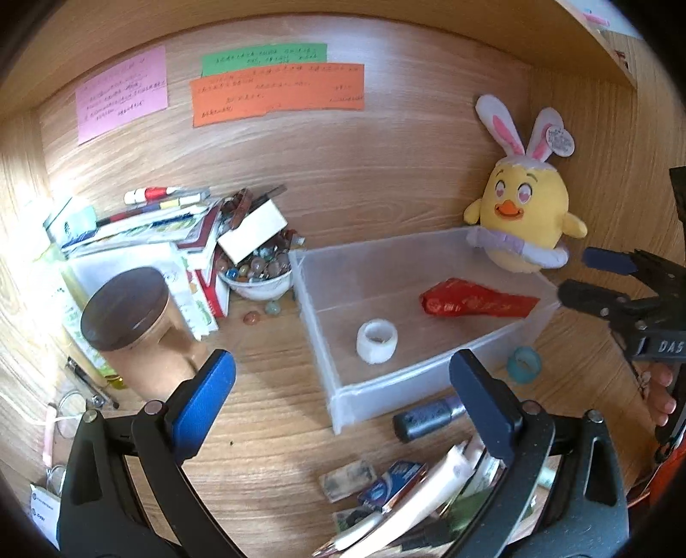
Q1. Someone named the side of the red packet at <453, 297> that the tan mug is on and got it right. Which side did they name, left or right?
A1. left

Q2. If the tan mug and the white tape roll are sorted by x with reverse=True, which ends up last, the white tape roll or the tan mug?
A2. the tan mug

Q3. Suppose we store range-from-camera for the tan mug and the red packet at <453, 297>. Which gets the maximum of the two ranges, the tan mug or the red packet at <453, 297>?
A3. the red packet

